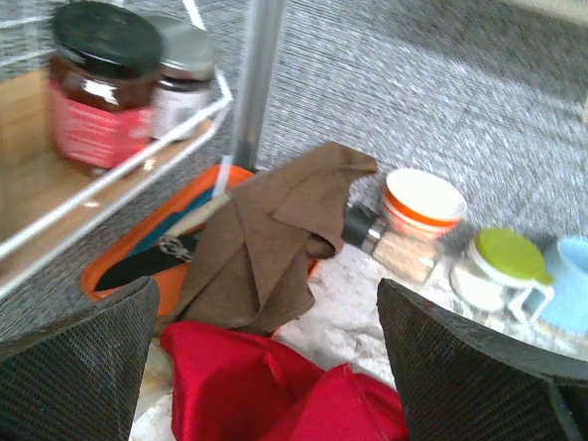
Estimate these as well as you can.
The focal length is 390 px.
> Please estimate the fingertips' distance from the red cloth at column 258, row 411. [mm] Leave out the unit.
232
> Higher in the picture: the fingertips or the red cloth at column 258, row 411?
the fingertips
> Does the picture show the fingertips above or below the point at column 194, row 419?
above
